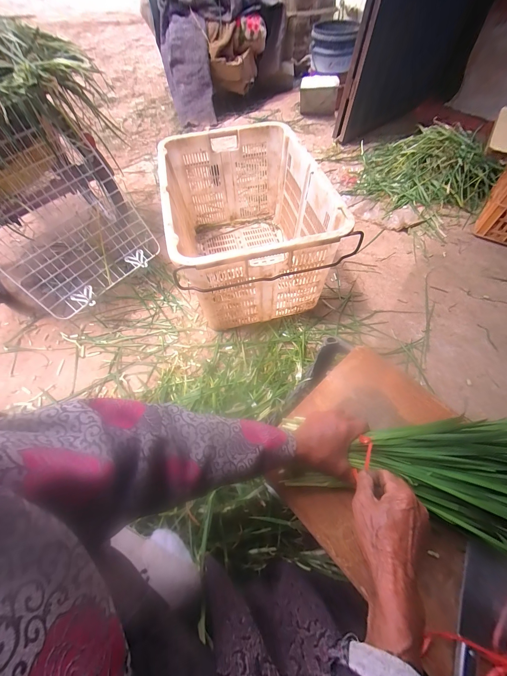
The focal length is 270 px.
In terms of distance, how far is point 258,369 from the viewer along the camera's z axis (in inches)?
33.61

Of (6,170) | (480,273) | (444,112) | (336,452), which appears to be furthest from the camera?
(444,112)

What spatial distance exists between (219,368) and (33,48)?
3.383 ft

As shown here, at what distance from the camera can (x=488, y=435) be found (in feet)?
1.259

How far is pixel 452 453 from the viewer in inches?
15.35

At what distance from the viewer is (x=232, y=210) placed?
132.9 centimetres

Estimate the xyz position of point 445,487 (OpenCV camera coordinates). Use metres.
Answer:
(0.271, 0.211, 0.377)

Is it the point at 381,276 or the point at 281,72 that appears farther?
the point at 281,72

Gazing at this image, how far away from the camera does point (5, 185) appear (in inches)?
29.88

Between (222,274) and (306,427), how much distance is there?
0.451 meters

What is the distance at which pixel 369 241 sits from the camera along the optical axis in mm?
1233

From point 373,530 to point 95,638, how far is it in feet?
0.848

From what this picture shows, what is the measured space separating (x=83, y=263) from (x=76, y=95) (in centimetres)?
50.4

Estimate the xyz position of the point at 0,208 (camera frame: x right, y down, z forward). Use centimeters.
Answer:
(-70.9, -36.3, 75.0)

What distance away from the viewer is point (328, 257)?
755mm

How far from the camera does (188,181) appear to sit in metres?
1.146

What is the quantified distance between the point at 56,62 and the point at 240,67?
1.663 meters

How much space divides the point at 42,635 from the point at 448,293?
1327 millimetres

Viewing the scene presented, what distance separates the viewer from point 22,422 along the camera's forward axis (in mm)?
257

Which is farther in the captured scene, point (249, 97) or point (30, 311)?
point (249, 97)

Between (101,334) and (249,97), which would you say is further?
(249,97)

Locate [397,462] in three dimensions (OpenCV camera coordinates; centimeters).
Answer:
(21.7, 18.8, 40.2)

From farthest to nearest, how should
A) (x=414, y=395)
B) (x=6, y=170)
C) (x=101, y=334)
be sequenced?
(x=101, y=334)
(x=6, y=170)
(x=414, y=395)
